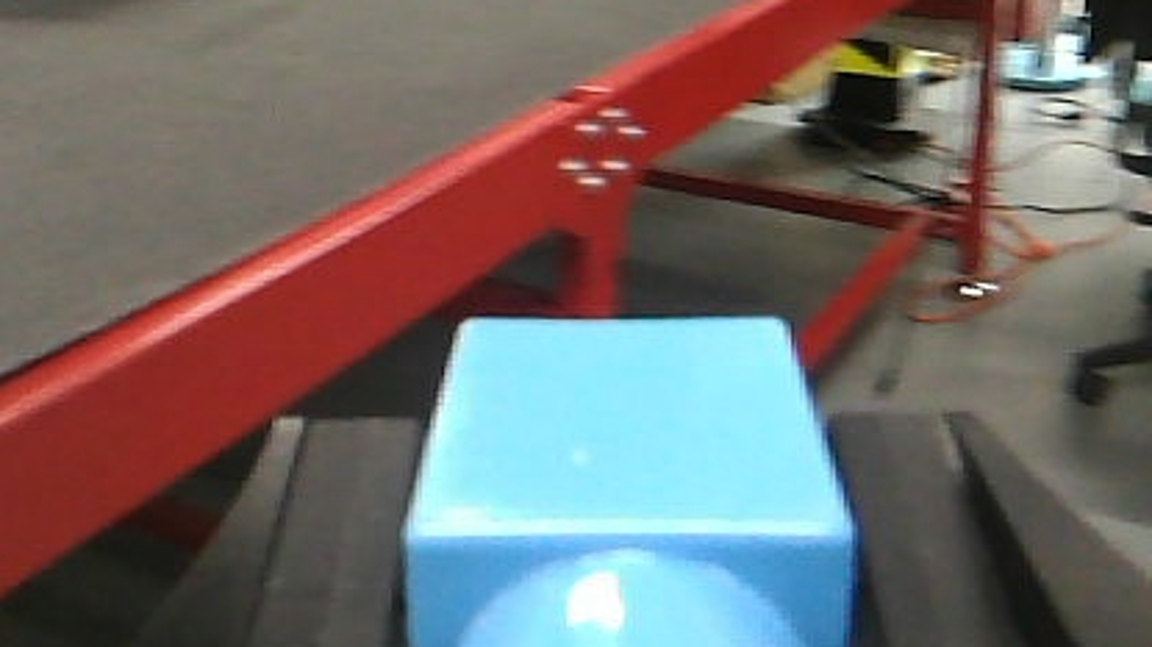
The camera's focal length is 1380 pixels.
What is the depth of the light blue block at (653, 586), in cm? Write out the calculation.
Real span ≈ 3.0 cm
Endpoints: (406, 589), (853, 585)
Span in the image = √((853 − 406)² + (589 − 585)²) = 447 px
Depth = focal length × real span / span in the image = 1380 × 3.0 / 447 = 9.3 cm
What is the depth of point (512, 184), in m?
1.033
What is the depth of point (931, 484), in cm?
10.3
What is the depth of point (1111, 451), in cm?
247.3
